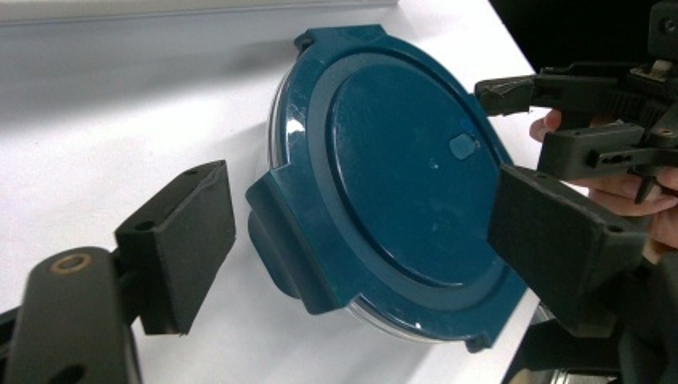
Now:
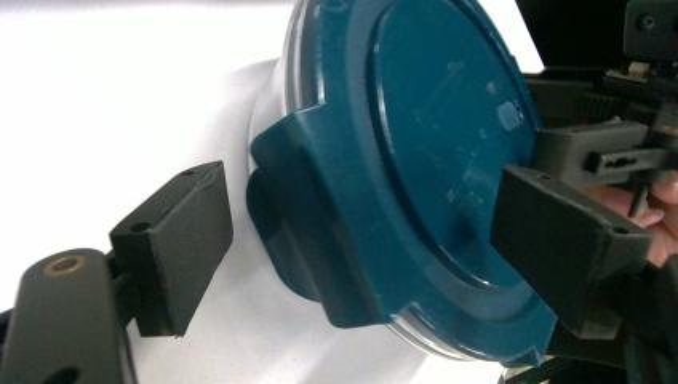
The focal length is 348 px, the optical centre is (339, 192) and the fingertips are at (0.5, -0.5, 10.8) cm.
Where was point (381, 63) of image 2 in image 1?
[339, 125]
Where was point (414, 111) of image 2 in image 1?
[366, 156]
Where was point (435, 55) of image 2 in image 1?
[389, 110]
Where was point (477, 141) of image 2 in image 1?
[427, 171]
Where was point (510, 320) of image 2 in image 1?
[465, 311]
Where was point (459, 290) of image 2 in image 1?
[411, 287]
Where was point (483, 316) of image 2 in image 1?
[436, 306]
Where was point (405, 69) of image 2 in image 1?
[360, 125]
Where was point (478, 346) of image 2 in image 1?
[427, 328]
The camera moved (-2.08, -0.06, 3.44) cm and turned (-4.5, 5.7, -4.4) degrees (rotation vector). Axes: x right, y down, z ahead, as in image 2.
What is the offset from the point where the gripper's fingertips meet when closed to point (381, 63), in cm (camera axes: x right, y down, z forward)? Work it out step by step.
In image 1: (339, 125)
Lens distortion: small
Without the rotation = (339, 125) rotated by (4.5, -5.7, 4.4) degrees = (310, 95)
Parallax in x = 310 - 381 = -71 px
Pixels from centre = 310 - 339 = -29 px
Depth = (focal length * move right - pixels from centre * move ahead) / parallax = (348 * (-2.08) - (-29) * 3.44) / (-71) = (-723.84 - (-99.76)) / (-71) = -624.08 / (-71) = 8.8 cm
Right of the camera = (x - centre x) * depth / focal length = (381 - 339) * 8.8 / 348 = 1.1 cm
Down from the camera = (y - centre y) * depth / focal length = (63 - 192) * 8.8 / 348 = -3.3 cm
Offset = (right, down, depth) - fingertips = (1.1, -3.3, 8.8) - (0.5, -0.5, 10.8) = (0.6, -2.8, -2.0) cm
Between the fingers? no
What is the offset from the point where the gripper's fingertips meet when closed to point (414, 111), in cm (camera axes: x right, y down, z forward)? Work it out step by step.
In image 1: (366, 156)
Lens distortion: small
Without the rotation = (366, 156) rotated by (4.5, -5.7, 4.4) degrees = (335, 129)
Parallax in x = 335 - 414 = -79 px
Pixels from centre = 335 - 339 = -4 px
Depth = (focal length * move right - pixels from centre * move ahead) / parallax = (348 * (-2.08) - (-4) * 3.44) / (-79) = (-723.84 - (-13.76)) / (-79) = -710.08 / (-79) = 9.0 cm
Right of the camera = (x - centre x) * depth / focal length = (414 - 339) * 9.0 / 348 = 1.9 cm
Down from the camera = (y - centre y) * depth / focal length = (111 - 192) * 9.0 / 348 = -2.1 cm
Offset = (right, down, depth) - fingertips = (1.9, -2.1, 9.0) - (0.5, -0.5, 10.8) = (1.4, -1.6, -1.8) cm
Between the fingers? no
